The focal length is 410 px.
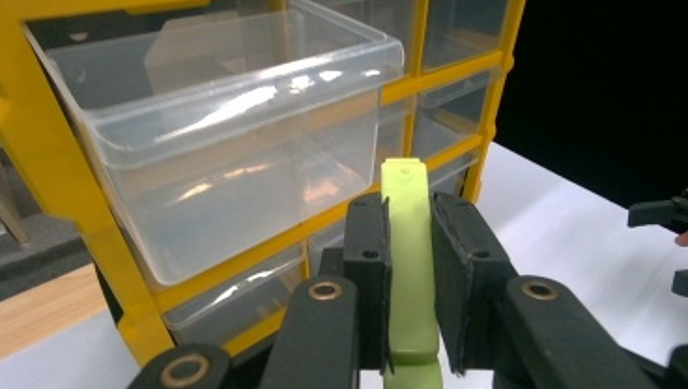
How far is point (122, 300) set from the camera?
9.86 inches

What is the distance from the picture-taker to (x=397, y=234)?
9.2cm

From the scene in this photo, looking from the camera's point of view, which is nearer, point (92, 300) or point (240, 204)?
point (240, 204)

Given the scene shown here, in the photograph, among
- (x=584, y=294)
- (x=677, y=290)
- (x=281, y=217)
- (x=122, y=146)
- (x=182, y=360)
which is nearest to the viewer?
(x=182, y=360)

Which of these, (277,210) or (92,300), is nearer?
(277,210)

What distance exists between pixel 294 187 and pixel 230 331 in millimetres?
205

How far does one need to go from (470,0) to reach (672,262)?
395 millimetres

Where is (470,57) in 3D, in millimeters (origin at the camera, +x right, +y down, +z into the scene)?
(116, -126, 369)

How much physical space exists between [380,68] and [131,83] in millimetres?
105

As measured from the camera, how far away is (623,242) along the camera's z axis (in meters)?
0.487

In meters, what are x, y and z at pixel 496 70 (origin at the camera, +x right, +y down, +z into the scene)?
(0.152, -0.124, 0.400)

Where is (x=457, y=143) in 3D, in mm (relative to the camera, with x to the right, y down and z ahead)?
(122, -55, 433)

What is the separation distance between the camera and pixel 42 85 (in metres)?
0.170

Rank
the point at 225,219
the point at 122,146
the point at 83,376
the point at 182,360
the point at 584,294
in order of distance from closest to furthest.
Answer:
the point at 182,360 → the point at 122,146 → the point at 225,219 → the point at 83,376 → the point at 584,294

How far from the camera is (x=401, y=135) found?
1.193 feet

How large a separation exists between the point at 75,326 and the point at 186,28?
35.0 cm

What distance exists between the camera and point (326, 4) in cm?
23.8

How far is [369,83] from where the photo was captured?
6.31 inches

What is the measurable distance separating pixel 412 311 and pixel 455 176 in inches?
16.35

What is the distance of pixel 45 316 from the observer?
1.402ft

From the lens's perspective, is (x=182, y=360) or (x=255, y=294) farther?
(x=255, y=294)

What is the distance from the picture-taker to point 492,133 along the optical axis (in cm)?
45.4

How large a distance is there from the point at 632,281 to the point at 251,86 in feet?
1.600
